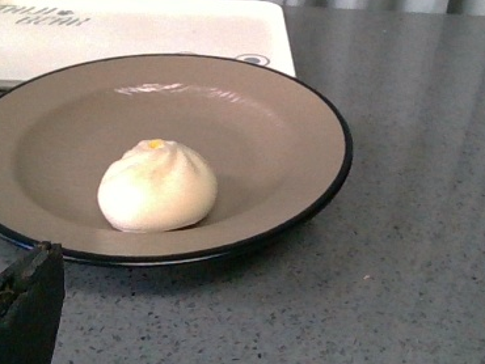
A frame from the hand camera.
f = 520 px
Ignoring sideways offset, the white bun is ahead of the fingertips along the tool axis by 12.0 centimetres.
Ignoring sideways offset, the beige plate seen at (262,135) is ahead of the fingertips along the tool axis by 22.7 centimetres.
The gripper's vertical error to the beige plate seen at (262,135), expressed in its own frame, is 10.1 centimetres down.
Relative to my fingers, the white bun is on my left.
